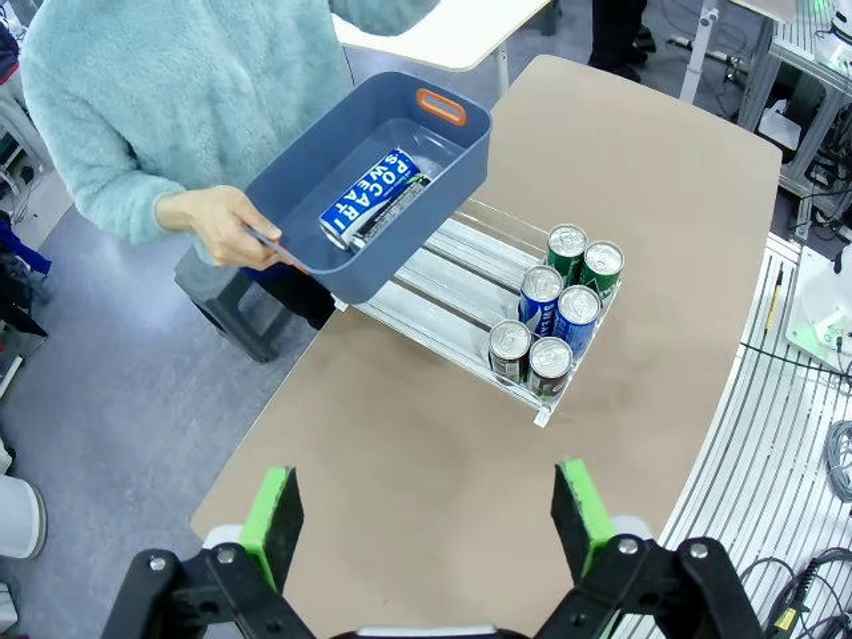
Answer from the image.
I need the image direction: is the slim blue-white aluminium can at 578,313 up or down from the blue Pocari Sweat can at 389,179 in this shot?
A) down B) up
A

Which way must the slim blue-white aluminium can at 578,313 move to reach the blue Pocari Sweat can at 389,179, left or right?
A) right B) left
B

